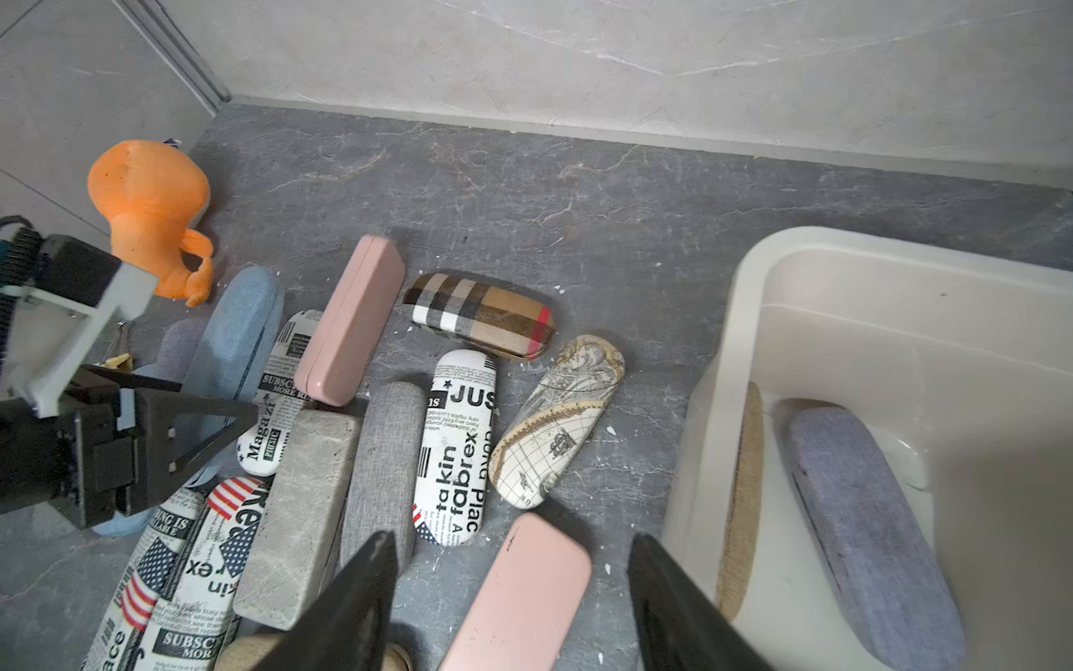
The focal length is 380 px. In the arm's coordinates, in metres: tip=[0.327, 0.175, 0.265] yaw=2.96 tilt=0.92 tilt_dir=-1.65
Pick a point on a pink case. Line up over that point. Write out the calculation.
Pink case: at (523, 605)
Spot straight below the gripper: (554, 538)
Error right in the picture ≈ -0.024 m
Error up in the picture ≈ -0.042 m
Picture right, in the arm's axes = (cos(yaw), sin(yaw)) = (cos(2.96), sin(2.96)) = (-0.984, 0.181)
Picture up, in the arm's axes = (-sin(yaw), cos(yaw)) = (-0.181, -0.984)
Move = error right × picture right + error up × picture up = -0.024 × (-0.984, 0.181) + (-0.042) × (-0.181, -0.984) = (0.031, 0.037) m
Goal = tip + move = (0.327, 0.175) + (0.031, 0.037) = (0.358, 0.212) m
Length of the move = √(0.031² + 0.037²) = 0.048 m
Already lined up (within 0.02 m)? 0.048 ≥ 0.02, so no
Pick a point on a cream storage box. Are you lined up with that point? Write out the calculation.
Cream storage box: at (755, 261)
Spot straight below the gripper: (554, 538)
Error right in the picture ≈ 0.117 m
Error up in the picture ≈ 0.126 m
Picture right, in the arm's axes = (cos(yaw), sin(yaw)) = (cos(2.96), sin(2.96)) = (-0.984, 0.181)
Picture up, in the arm's axes = (-sin(yaw), cos(yaw)) = (-0.181, -0.984)
Move = error right × picture right + error up × picture up = 0.117 × (-0.984, 0.181) + 0.126 × (-0.181, -0.984) = (-0.138, -0.103) m
Goal = tip + move = (0.327, 0.175) + (-0.138, -0.103) = (0.189, 0.072) m
Length of the move = √((-0.138)² + (-0.103)²) = 0.172 m
Lined up (within 0.02 m)? 0.172 ≥ 0.02, so no
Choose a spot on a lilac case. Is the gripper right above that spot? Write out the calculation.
Lilac case: at (859, 524)
Spot straight below the gripper: (554, 538)
Error right in the picture ≈ 0.208 m
Error up in the picture ≈ 0.010 m
Picture right, in the arm's axes = (cos(yaw), sin(yaw)) = (cos(2.96), sin(2.96)) = (-0.984, 0.181)
Picture up, in the arm's axes = (-sin(yaw), cos(yaw)) = (-0.181, -0.984)
Move = error right × picture right + error up × picture up = 0.208 × (-0.984, 0.181) + 0.010 × (-0.181, -0.984) = (-0.206, 0.028) m
Goal = tip + move = (0.327, 0.175) + (-0.206, 0.028) = (0.121, 0.203) m
Length of the move = √((-0.206)² + 0.028²) = 0.208 m
Lined up (within 0.02 m)? 0.208 ≥ 0.02, so no
